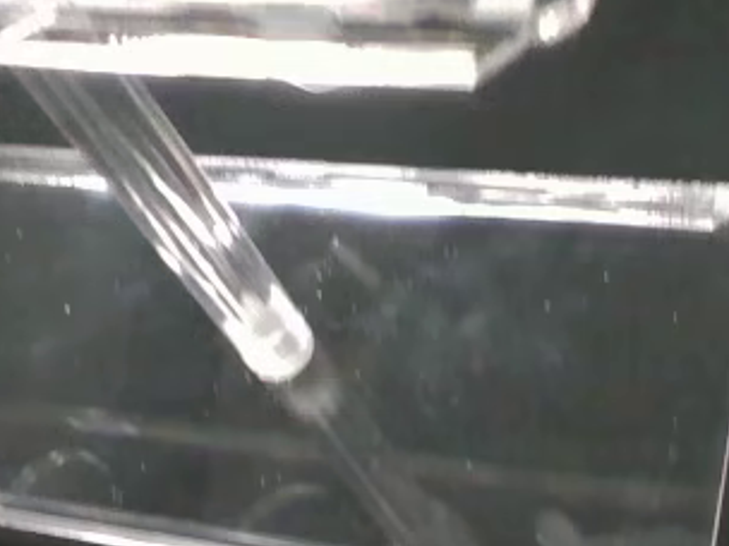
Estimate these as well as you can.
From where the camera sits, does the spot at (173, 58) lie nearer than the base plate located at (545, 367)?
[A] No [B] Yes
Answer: B
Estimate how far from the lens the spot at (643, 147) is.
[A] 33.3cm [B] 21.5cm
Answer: A
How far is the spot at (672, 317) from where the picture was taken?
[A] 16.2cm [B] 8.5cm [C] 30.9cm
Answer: C
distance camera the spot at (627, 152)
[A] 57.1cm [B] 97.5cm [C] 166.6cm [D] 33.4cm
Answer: D
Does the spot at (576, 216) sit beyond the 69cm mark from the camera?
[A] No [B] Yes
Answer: A
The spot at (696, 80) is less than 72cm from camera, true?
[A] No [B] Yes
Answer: B
